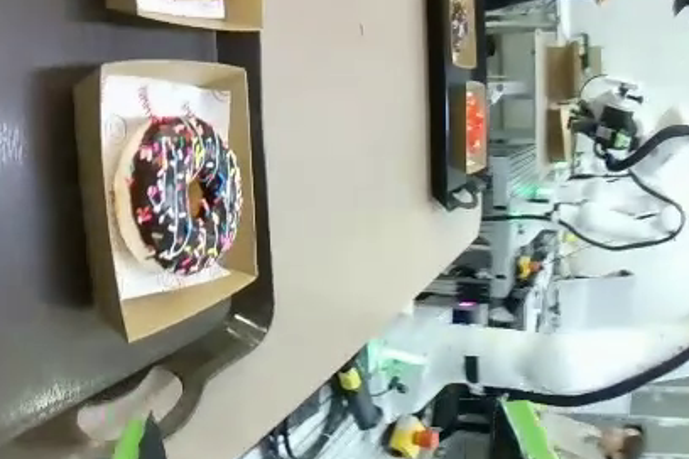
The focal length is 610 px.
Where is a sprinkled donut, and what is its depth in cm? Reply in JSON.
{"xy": [176, 152], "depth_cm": 33.2}
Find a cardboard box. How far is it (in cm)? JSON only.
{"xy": [139, 319], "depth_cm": 31.8}
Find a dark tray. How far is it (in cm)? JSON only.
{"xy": [453, 186], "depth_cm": 98.6}
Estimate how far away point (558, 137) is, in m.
2.570
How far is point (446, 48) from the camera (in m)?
0.862
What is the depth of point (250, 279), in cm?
41.4
